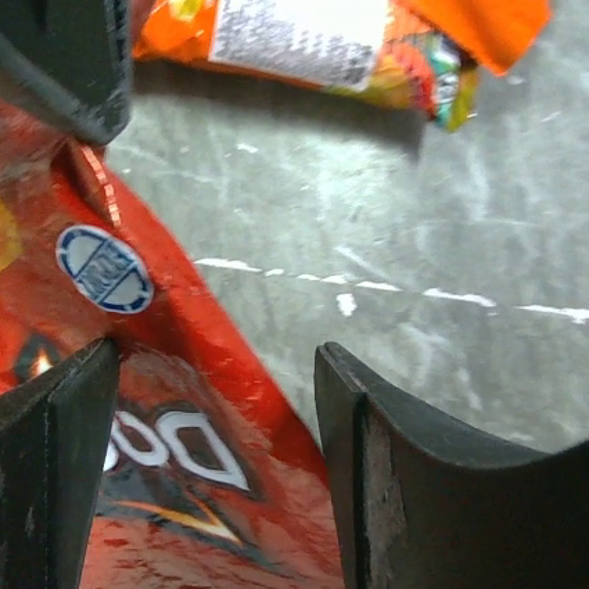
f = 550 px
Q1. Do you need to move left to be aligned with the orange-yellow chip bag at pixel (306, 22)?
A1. no

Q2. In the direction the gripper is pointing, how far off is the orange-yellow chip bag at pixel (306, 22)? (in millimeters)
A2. Estimated 115 mm.

